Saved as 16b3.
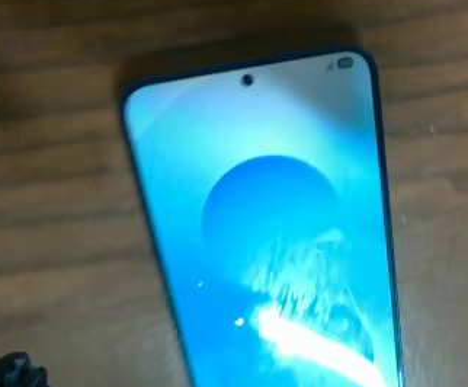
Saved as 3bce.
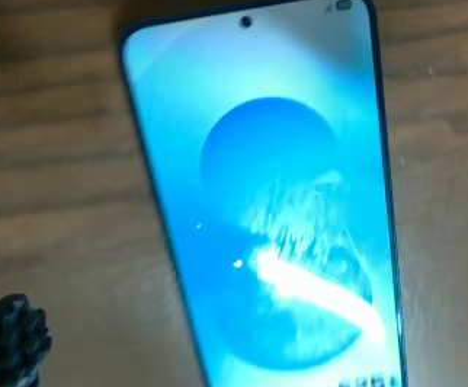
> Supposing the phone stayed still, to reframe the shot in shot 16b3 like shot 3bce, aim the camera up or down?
down
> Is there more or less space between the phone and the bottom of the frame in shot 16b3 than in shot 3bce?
less
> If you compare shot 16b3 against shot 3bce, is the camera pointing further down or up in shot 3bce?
down
